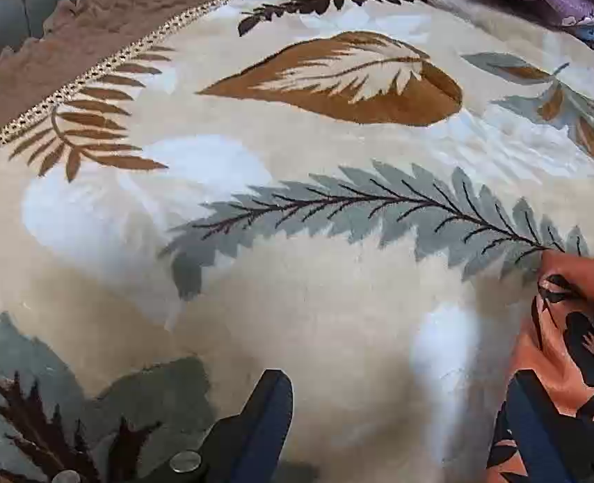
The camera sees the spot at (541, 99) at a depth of 29.6 cm.
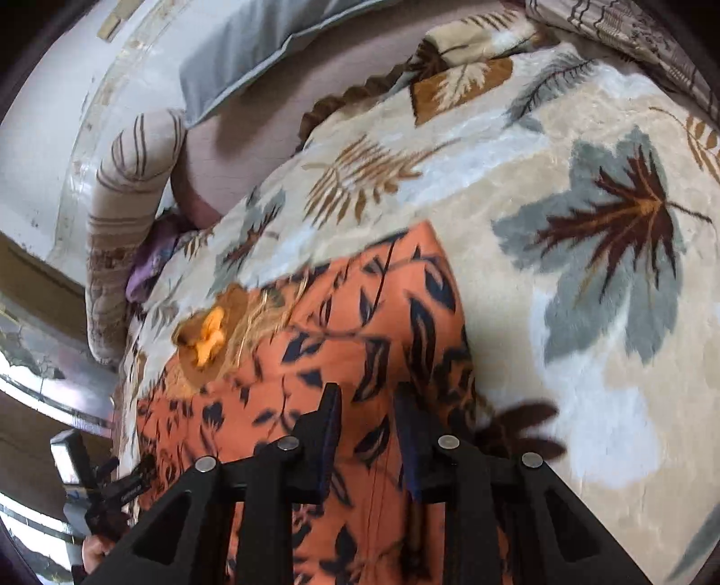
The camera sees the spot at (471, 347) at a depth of 12.7 cm.
